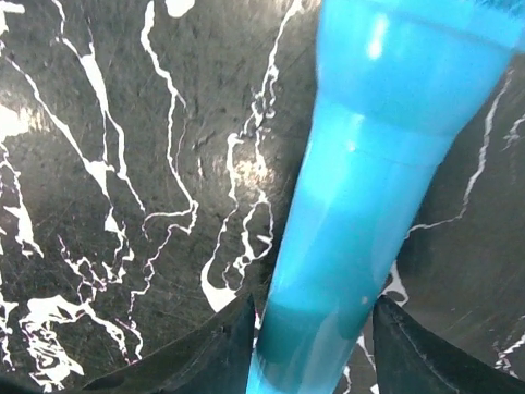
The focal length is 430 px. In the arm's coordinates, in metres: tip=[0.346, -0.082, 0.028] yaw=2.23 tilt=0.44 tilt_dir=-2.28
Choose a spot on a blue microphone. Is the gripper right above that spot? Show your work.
Blue microphone: pixel (387, 168)
Where the gripper would land: (312, 304)
Offset right in the picture ≈ 0.020 m
Offset up in the picture ≈ 0.055 m
Picture right, in the arm's axes = (cos(yaw), sin(yaw)) = (cos(2.23), sin(2.23)) = (-0.612, 0.790)
Picture up, in the arm's axes = (-sin(yaw), cos(yaw)) = (-0.790, -0.612)
Move = offset right × picture right + offset up × picture up = 0.020 × (-0.612, 0.790) + 0.055 × (-0.790, -0.612) = (-0.056, -0.018) m
New position = tip + move = (0.346, -0.082) + (-0.056, -0.018) = (0.290, -0.100) m
Distance to move = √((-0.056)² + (-0.018)²) = 0.059 m
Lined up (within 0.02 m)? 0.059 ≥ 0.02, so no
